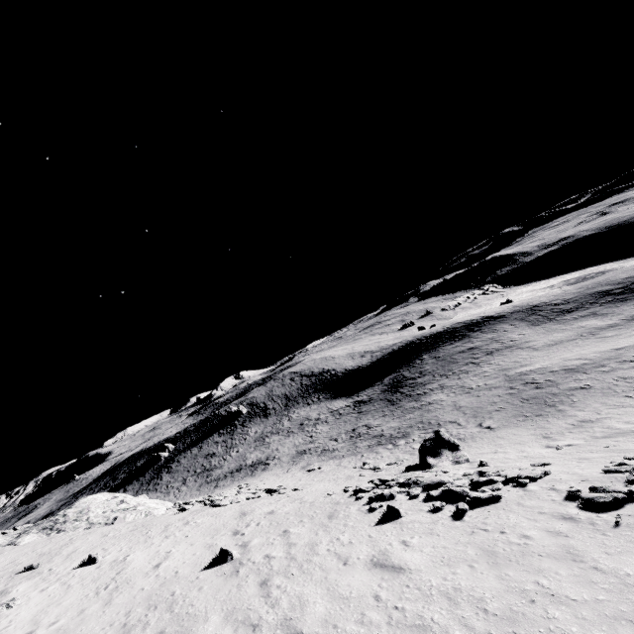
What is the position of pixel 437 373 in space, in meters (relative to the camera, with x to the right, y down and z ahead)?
(20.41, 9.66, 53.75)

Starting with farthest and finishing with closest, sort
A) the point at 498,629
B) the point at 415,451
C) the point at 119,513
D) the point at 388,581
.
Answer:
the point at 415,451, the point at 119,513, the point at 388,581, the point at 498,629

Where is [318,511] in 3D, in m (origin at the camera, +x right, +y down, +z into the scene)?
(0.07, 9.60, 15.63)

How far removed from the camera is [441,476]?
1598 cm

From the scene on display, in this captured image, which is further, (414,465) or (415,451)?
(415,451)

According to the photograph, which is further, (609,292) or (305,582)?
(609,292)

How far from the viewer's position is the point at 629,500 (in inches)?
382

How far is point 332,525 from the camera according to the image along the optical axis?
43.8ft

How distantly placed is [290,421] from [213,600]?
68810 millimetres

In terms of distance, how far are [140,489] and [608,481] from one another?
86.9m

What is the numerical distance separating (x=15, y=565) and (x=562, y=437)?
32681 mm

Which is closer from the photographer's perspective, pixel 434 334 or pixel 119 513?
pixel 119 513

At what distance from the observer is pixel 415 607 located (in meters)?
7.46

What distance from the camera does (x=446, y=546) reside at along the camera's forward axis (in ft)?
31.7

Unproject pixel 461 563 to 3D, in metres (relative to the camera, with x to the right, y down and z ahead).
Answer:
(3.93, 6.70, 8.63)

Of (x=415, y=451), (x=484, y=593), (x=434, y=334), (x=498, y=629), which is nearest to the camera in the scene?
(x=498, y=629)

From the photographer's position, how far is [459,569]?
27.5 ft

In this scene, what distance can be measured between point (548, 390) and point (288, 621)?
2974 cm

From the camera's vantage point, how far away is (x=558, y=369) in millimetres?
32250

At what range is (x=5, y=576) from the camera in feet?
50.5

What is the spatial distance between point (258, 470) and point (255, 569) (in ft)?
151

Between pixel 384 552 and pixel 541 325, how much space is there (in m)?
57.8

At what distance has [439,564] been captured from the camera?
884 cm
